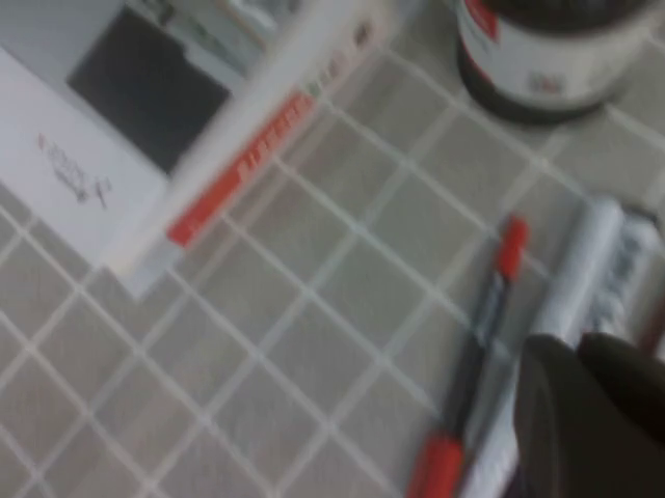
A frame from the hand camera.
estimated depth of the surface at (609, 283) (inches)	10.7
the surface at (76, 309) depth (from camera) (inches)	13.1
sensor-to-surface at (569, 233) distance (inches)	11.3
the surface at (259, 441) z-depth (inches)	11.8
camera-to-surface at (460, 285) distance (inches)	11.6
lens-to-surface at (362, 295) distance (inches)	12.0
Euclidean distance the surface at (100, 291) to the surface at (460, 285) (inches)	7.3
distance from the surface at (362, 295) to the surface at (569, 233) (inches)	3.9
